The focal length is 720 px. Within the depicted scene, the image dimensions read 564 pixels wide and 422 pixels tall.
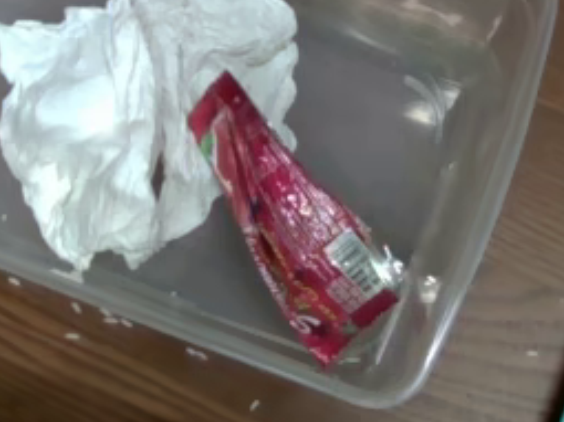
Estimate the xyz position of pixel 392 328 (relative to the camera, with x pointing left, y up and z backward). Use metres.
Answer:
(-0.055, -0.058, -0.347)

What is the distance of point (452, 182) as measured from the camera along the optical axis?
366mm

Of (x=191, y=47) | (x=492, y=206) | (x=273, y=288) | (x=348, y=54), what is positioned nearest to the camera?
(x=492, y=206)

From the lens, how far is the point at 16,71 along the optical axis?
37.9cm

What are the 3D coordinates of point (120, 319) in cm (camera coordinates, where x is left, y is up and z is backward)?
(8.1, -5.5, -36.5)

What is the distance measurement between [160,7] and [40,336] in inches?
6.83

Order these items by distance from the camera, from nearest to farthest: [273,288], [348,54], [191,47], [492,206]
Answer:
[492,206], [273,288], [191,47], [348,54]

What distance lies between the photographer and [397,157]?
373 millimetres

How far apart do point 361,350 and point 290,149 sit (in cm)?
10.8

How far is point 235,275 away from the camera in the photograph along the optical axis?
361mm

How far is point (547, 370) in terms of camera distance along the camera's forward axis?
1.134ft

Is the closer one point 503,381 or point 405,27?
point 503,381

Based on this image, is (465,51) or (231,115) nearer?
(231,115)

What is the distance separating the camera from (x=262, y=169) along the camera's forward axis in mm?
337

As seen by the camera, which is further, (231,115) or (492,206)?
(231,115)

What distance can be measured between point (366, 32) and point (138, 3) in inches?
4.63

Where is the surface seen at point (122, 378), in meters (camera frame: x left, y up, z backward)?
(0.078, -0.084, -0.357)

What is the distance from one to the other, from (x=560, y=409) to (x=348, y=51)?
21.5cm

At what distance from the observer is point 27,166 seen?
1.185 feet

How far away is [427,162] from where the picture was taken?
0.37 meters

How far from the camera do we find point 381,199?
368 millimetres

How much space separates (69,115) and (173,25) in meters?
0.07

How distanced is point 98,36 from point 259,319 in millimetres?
163
